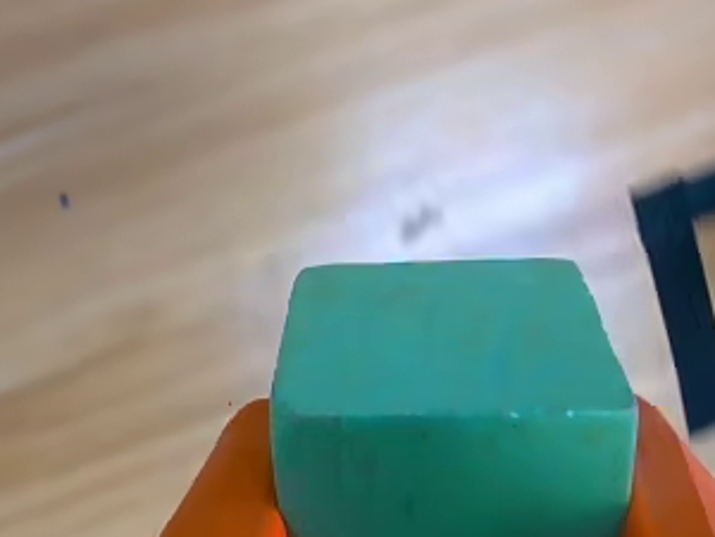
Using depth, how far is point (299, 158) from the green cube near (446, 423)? 9.3 inches
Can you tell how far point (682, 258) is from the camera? 13.8 inches
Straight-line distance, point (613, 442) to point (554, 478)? 0.3 inches
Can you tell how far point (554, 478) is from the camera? 4.0 inches
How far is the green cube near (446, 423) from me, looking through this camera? 4.0 inches
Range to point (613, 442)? 4.0 inches
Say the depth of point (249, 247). 13.1 inches
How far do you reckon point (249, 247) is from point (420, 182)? 2.5 inches
